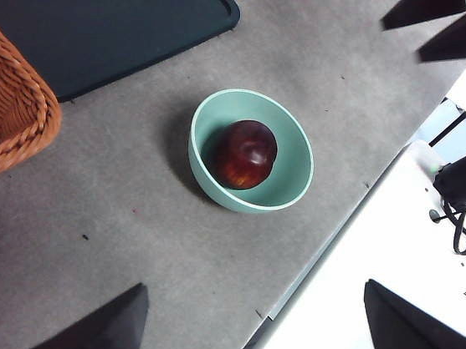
[INFO] gripper centering move for the basket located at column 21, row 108: left by 6.4 inches; up by 1.5 inches
[INFO] forward distance from fingertips along the gripper's pointing direction to the basket: 6.3 inches
